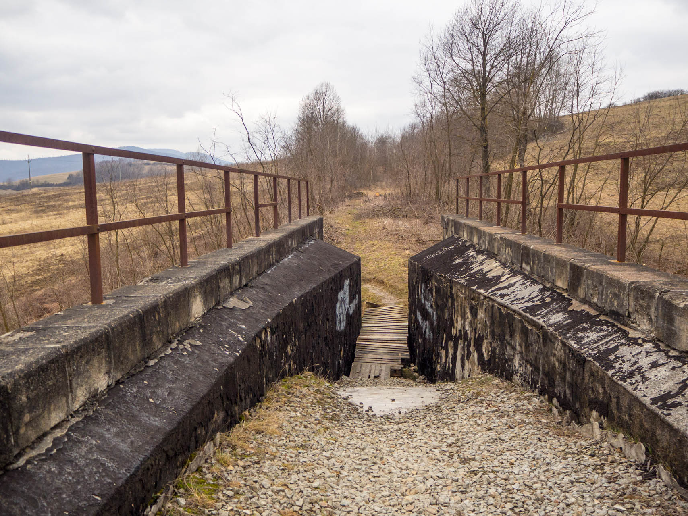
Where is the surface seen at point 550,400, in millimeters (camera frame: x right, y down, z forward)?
(1815, 1257, 4295)

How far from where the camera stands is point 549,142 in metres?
15.5

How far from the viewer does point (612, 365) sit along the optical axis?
11.4 ft

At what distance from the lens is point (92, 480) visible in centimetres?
211

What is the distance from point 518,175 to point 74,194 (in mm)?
14406

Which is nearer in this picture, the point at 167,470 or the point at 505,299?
the point at 167,470

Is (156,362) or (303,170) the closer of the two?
(156,362)

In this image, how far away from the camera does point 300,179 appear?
1128 centimetres

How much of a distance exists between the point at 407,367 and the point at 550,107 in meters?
8.43

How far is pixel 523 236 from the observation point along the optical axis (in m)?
7.34

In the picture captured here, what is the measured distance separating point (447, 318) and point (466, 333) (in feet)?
3.07

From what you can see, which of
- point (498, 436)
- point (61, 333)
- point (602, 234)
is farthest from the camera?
point (602, 234)

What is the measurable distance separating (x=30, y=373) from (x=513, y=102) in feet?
52.1

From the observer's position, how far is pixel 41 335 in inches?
101

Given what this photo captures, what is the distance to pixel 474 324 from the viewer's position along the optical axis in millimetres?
6607

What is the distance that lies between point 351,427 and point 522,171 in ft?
14.0

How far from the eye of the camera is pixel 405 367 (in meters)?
9.43

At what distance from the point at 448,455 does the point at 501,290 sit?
2.87 meters

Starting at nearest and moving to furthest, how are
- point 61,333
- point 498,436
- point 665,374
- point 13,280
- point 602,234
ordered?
point 61,333
point 665,374
point 498,436
point 13,280
point 602,234

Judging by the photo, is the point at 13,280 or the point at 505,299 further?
the point at 13,280

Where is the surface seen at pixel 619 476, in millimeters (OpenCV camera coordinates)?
(1628, 1291, 2886)

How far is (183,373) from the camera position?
3.30m

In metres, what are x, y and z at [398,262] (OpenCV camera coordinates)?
(1.70, 0.13, 15.39)
